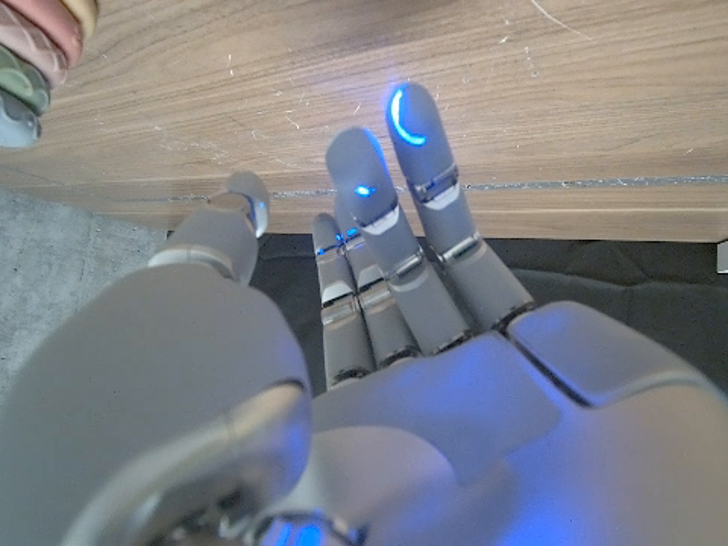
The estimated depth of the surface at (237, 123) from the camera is 13.3 in.
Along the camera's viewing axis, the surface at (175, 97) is 12.2 in out.
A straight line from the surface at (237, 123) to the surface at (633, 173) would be 15.4 in long.
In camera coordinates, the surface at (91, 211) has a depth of 34.6 in.
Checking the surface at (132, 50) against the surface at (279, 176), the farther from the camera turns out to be the surface at (279, 176).
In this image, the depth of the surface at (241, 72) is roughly 10.2 in.
